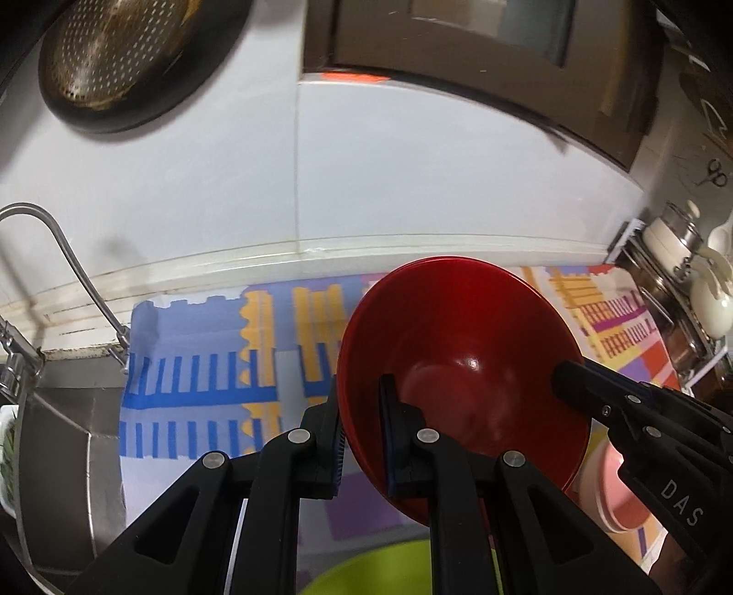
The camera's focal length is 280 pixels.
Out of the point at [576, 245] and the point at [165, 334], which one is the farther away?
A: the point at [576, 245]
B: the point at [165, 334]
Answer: A
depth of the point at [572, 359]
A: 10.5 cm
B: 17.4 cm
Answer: A
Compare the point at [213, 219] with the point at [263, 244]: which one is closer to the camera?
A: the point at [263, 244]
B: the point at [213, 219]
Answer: B
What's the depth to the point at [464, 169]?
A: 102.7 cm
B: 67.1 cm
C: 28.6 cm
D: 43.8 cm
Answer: C
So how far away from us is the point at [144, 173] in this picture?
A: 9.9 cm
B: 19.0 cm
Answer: B
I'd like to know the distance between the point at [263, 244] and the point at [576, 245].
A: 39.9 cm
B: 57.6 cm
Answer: B
